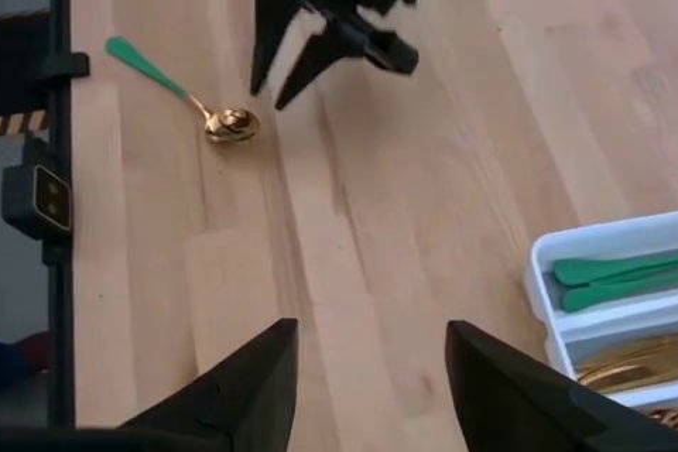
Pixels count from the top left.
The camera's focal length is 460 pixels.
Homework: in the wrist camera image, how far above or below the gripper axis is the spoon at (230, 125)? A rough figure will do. Nudge it 0.02 m up.
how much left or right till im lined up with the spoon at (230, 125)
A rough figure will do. 0.10 m left to line up with the spoon at (230, 125).
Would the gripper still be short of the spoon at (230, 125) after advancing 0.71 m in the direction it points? no
